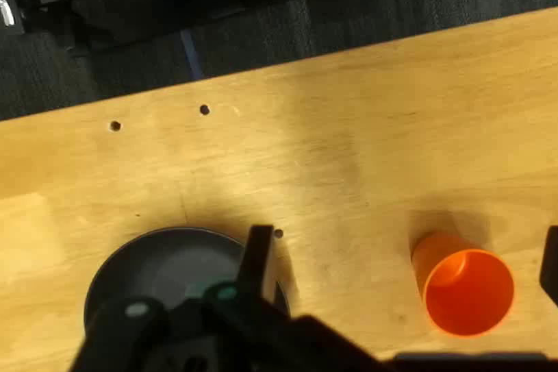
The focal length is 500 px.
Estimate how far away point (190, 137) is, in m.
0.455
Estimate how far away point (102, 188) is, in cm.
46.2
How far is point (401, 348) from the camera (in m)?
0.511
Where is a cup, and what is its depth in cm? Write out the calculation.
Location: (463, 275)
Endpoints: (437, 327), (476, 247)
Apparent size = √((476 - 437)² + (327 - 247)²) = 89 px
Physical size ≈ 8.6 cm
Depth = focal length · physical size / apparent size = 500 · 8.6 / 89 = 48.3 cm
